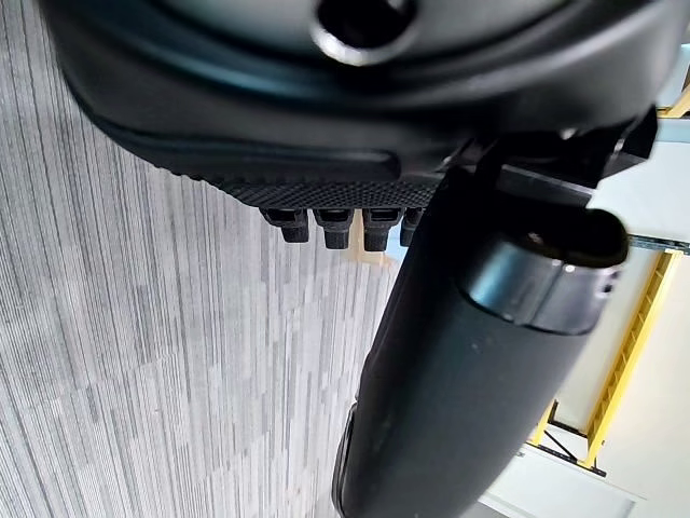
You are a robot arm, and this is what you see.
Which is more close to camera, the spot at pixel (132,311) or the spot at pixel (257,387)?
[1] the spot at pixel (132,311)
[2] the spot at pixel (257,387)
[1]
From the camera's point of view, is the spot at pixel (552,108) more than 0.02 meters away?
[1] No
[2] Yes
[2]
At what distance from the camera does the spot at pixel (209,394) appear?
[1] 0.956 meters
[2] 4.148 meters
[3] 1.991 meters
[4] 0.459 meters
[1]
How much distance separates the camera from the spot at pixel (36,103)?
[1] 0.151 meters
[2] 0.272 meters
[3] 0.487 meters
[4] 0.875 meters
[3]
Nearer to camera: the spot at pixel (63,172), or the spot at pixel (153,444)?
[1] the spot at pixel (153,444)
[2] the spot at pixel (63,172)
[2]
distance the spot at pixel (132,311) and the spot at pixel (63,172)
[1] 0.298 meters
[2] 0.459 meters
[1]
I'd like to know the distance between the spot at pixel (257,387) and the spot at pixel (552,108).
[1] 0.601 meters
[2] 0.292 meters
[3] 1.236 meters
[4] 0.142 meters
[3]
